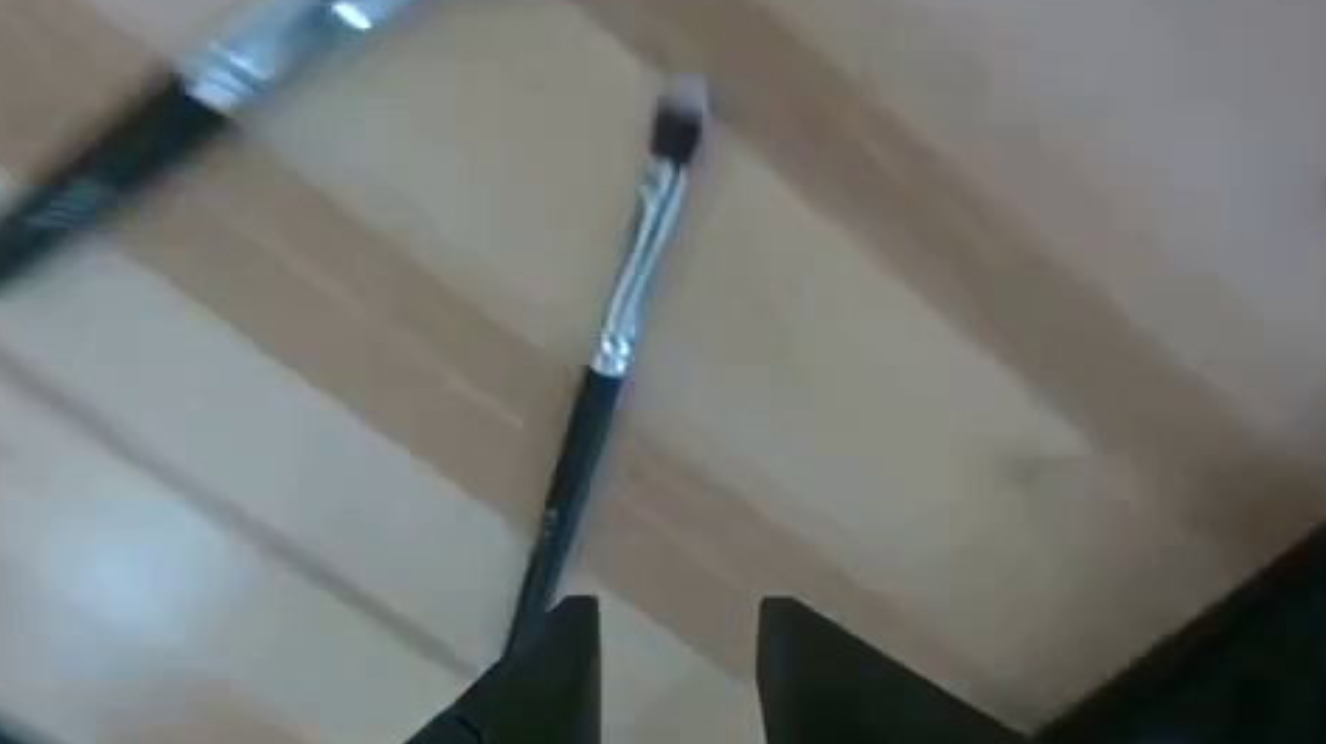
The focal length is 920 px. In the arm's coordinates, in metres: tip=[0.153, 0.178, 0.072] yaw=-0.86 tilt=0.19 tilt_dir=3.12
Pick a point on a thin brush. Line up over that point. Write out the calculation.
Thin brush: at (619, 355)
Spot straight below the gripper: (702, 355)
Offset right in the image ≈ -0.016 m
Offset up in the image ≈ -0.001 m
Image right, in the arm's axes = (cos(yaw), sin(yaw)) = (cos(-0.86), sin(-0.86)) = (0.652, -0.758)
Image up, in the arm's axes = (-sin(yaw), cos(yaw)) = (0.758, 0.652)
Move = offset right * image right + offset up * image up = -0.016 * (0.652, -0.758) + (-0.001) * (0.758, 0.652) = (-0.011, 0.011) m
Goal = tip + move = (0.153, 0.178) + (-0.011, 0.011) = (0.142, 0.189) m
Length of the move = sqrt((-0.011)^2 + 0.011^2) = 0.016 m
Lined up before moving (within 0.02 m)? 0.016 < 0.02, so yes
